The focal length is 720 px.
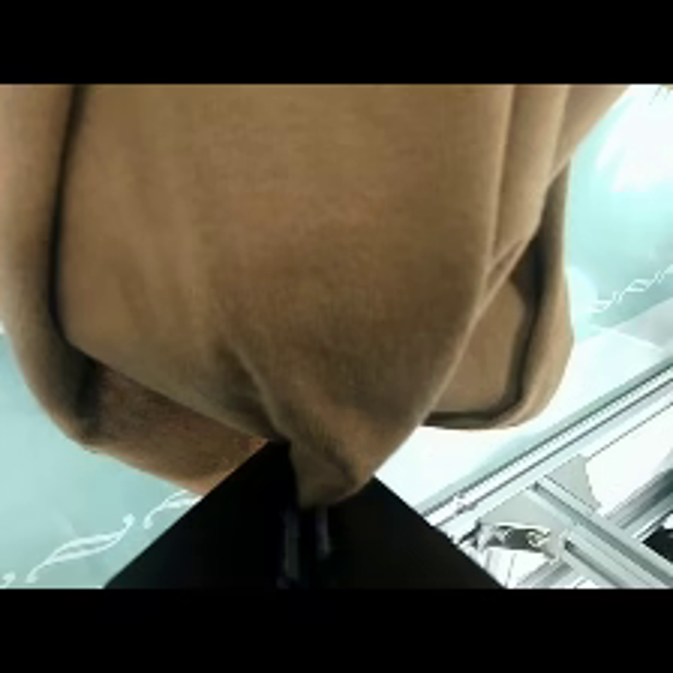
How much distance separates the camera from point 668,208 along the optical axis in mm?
327

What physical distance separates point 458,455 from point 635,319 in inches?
4.86

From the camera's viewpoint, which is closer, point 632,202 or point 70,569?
point 70,569

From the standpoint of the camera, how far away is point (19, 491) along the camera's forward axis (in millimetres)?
188

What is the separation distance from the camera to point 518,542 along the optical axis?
36.2 centimetres

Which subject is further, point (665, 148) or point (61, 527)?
point (665, 148)

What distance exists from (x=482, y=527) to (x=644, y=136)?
7.63 inches

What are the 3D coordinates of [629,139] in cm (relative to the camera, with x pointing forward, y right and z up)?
(27.9, 12.2, 8.1)

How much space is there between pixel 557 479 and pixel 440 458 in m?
0.09

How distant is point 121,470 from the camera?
0.20m

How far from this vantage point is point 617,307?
1.132 ft

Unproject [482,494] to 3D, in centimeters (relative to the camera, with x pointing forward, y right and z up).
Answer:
(35.1, 8.2, -7.1)

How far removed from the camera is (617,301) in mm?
342

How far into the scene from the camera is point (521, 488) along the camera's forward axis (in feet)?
1.19

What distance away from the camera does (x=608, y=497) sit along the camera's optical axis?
18.39 inches

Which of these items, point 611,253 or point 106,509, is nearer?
point 106,509

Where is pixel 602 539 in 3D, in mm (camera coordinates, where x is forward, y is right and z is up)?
(348, 139, -92)

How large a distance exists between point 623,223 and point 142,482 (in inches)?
8.92

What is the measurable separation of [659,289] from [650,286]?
12 mm

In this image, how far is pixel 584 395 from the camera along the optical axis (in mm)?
372

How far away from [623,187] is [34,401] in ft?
0.79
